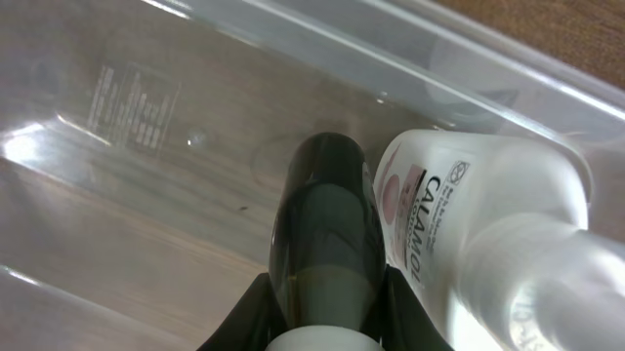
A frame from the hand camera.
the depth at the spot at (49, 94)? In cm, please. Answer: about 17.6 cm
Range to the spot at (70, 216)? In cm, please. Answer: about 18.8 cm
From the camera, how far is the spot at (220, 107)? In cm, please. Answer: about 17.2 cm
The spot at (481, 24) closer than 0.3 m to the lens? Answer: yes
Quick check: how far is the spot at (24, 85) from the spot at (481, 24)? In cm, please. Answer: about 24.8 cm
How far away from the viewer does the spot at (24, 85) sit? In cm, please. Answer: about 17.5 cm
